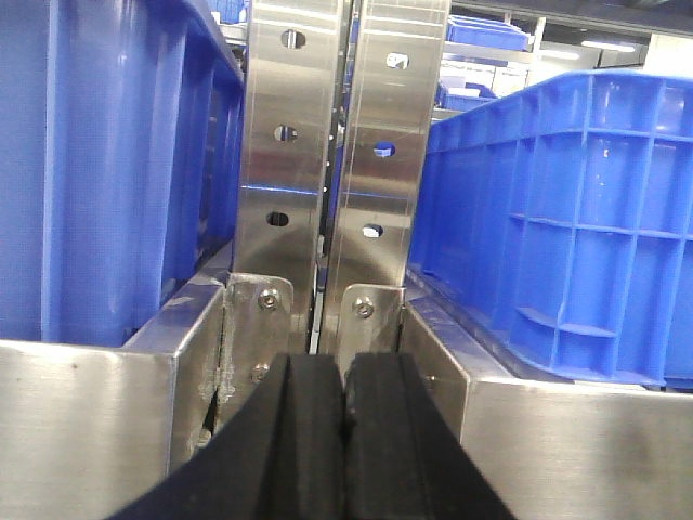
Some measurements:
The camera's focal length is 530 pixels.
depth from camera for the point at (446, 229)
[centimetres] 49.3 cm
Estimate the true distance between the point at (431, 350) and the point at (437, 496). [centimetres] 23.0 cm
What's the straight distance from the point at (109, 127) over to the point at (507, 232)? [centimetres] 23.4 cm
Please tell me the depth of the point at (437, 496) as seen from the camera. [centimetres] 7.0 cm
